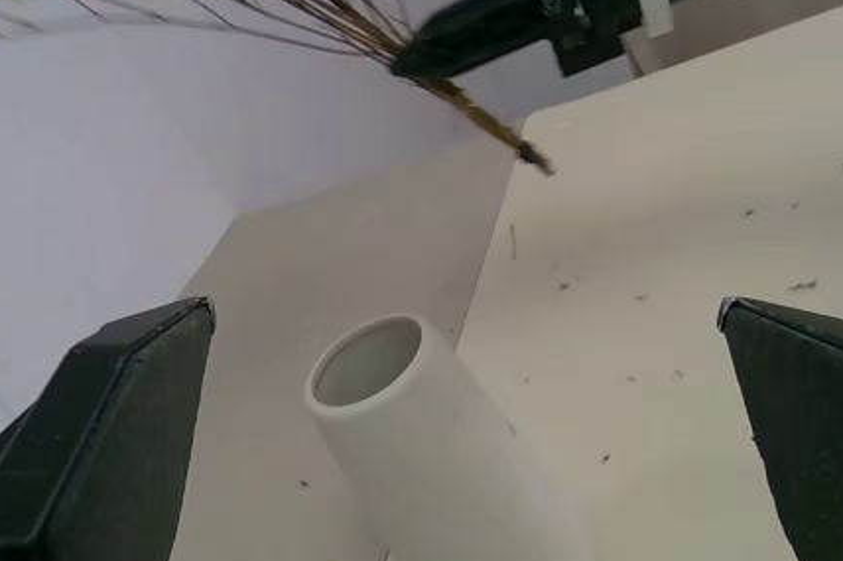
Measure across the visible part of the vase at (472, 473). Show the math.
Real size: about 7.2 cm
Opposite edges: (376, 528), (525, 443)
Size in pixels = sqrt((525 - 376)^2 + (528 - 443)^2) = 172 px
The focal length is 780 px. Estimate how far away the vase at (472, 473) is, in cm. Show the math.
Depth = focal length * real size / size in pixels = 780 * 7.2 / 172 = 32.7 cm
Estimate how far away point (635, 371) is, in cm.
41.4
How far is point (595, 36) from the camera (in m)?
0.332
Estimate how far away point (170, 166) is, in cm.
88.0
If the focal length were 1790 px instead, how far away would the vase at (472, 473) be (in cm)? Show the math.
Depth = focal length * real size / size in pixels = 1790 * 7.2 / 172 = 74.9 cm
